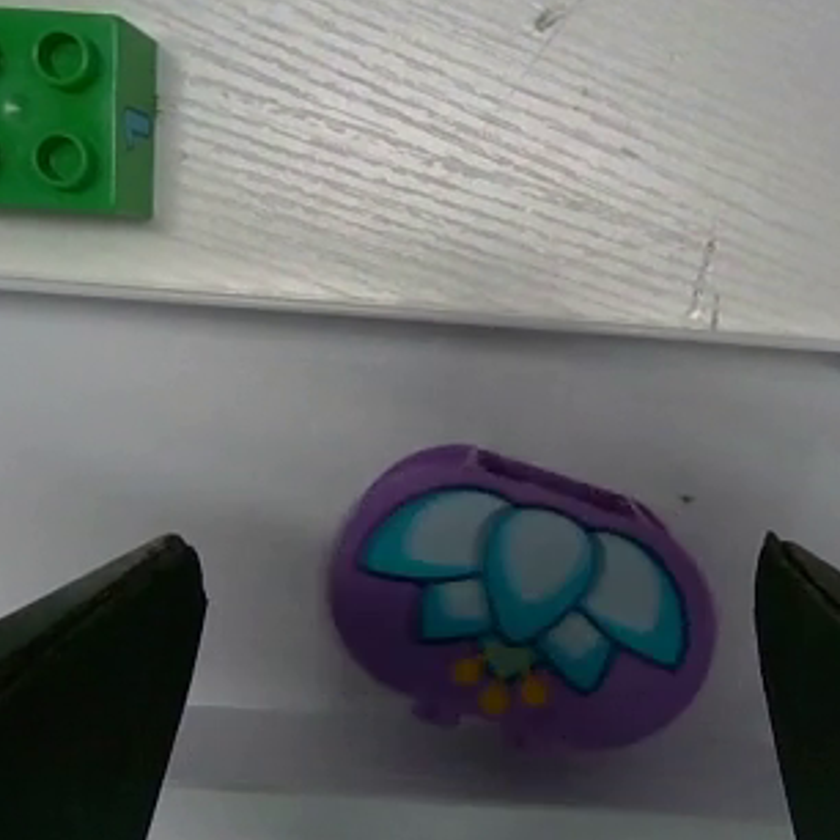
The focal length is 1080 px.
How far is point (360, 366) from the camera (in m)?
0.20
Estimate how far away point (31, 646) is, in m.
0.10
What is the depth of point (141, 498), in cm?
20.0
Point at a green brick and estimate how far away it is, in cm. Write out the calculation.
Pixel: (37, 97)
Edges: (32, 210), (45, 12)
Apparent size = sqrt((45 - 32)^2 + (210 - 12)^2) = 198 px
Real size ≈ 3.1 cm
Depth = focal length * real size / apparent size = 1080 * 3.1 / 198 = 16.9 cm
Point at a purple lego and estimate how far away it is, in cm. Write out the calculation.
Pixel: (511, 594)
Edges: (338, 544), (707, 667)
Apparent size = sqrt((707 - 338)^2 + (667 - 544)^2) = 389 px
Real size ≈ 6.3 cm
Depth = focal length * real size / apparent size = 1080 * 6.3 / 389 = 17.5 cm
